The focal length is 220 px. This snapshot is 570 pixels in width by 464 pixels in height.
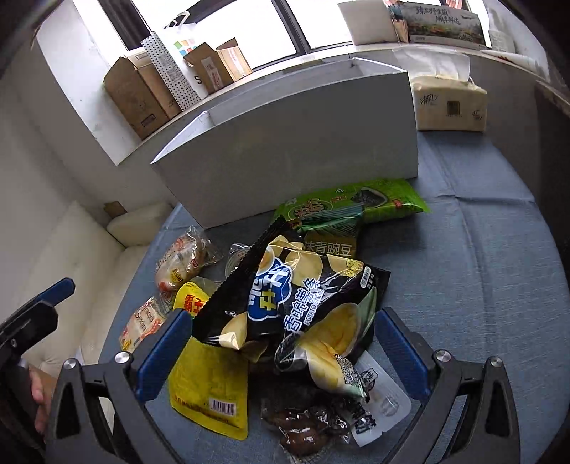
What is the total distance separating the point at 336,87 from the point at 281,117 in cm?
5.6

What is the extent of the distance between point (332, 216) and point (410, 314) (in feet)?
0.31

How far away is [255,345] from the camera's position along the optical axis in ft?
0.38

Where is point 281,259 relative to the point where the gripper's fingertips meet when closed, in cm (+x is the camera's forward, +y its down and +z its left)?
(0.4, -2.9, 0.1)

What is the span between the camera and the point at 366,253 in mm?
176

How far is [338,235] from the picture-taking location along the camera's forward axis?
0.16m

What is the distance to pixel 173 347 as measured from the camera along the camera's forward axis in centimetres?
8.4

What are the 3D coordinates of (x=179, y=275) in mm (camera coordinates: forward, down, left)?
(230, 33, 117)

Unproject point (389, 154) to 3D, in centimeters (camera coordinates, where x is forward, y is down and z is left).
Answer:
(18.7, -9.3, -10.8)

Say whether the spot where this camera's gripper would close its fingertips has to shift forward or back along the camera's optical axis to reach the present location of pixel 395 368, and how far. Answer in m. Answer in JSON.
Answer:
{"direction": "back", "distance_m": 0.053}

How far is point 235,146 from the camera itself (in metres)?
0.19

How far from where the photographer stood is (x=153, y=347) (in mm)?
71

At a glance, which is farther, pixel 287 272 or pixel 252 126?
pixel 252 126

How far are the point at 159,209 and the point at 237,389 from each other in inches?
32.60

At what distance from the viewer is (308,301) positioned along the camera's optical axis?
0.12 m

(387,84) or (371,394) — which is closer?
(371,394)

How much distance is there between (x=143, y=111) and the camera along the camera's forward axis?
639 mm

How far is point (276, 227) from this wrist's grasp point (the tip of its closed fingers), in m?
0.06

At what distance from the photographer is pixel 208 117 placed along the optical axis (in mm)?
342

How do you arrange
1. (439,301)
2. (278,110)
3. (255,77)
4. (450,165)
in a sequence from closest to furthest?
1. (439,301)
2. (278,110)
3. (450,165)
4. (255,77)

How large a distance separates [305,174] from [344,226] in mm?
87

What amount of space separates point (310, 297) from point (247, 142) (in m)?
0.15

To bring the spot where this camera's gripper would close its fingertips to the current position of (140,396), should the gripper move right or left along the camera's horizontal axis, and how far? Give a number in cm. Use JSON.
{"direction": "left", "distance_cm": 5.0}

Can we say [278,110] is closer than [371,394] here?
No

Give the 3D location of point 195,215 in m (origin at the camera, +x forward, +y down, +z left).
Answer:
(0.273, -0.042, 0.113)

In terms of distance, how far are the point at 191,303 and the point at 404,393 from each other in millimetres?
172

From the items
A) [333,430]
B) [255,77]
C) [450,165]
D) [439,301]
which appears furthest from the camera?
[255,77]
